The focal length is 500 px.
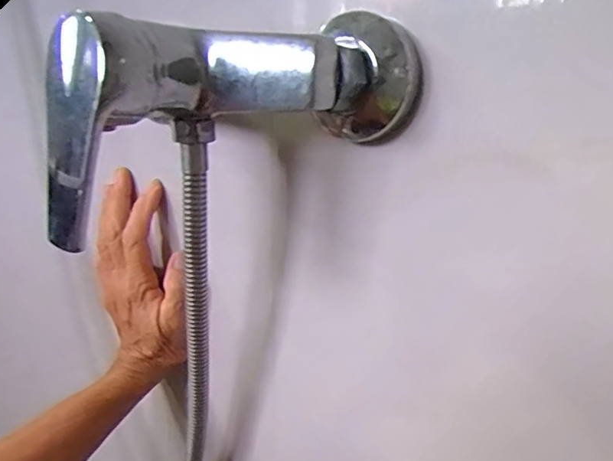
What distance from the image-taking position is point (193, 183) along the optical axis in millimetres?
280

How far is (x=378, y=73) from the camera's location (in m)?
0.243

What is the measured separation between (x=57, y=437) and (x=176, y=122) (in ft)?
0.763

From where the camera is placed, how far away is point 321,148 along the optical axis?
27.7 centimetres

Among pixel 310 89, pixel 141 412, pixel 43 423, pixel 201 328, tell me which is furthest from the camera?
pixel 141 412

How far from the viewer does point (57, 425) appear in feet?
1.153

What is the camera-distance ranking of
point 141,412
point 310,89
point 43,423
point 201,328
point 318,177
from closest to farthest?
point 310,89 < point 318,177 < point 201,328 < point 43,423 < point 141,412

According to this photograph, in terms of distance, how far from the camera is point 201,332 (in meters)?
0.322

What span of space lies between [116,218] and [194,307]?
13.0 centimetres

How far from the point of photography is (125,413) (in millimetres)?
386

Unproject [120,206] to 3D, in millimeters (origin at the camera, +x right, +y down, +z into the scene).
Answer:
(-146, -19, 402)

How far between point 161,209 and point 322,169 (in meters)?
0.157

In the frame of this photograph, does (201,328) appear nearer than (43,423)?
Yes

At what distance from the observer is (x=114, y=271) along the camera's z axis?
40.5 centimetres

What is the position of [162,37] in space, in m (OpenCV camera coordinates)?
(-0.059, -0.079, 0.209)

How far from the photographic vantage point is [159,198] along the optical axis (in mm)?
380

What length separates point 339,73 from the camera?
228 millimetres

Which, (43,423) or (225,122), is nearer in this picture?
(225,122)

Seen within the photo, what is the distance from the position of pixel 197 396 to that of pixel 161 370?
49mm

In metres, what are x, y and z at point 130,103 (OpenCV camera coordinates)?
(-0.078, -0.056, 0.224)

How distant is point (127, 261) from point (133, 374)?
85 millimetres

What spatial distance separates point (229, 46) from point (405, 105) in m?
0.094
